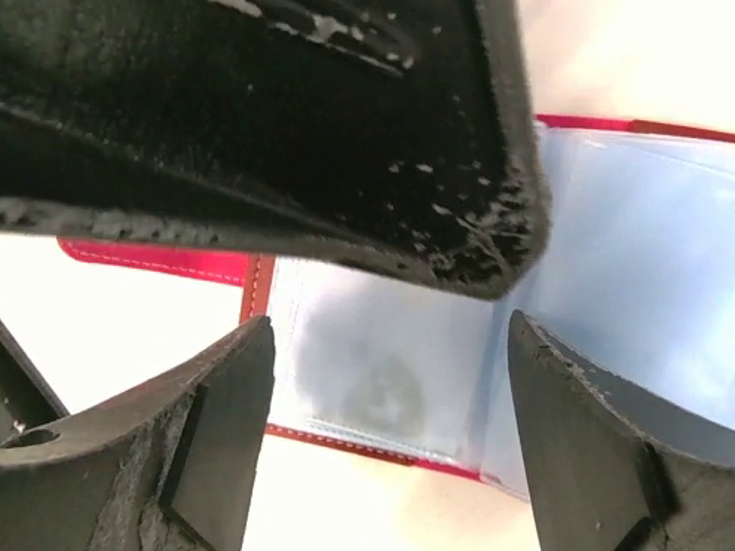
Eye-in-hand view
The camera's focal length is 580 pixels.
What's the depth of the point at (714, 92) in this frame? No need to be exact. 15 centimeters
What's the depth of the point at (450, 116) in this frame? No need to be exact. 6 centimeters
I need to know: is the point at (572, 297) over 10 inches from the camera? No
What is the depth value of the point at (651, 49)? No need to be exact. 15 centimeters
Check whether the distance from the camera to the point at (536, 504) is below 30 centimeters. Yes
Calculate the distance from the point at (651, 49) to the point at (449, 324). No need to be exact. 10 centimeters
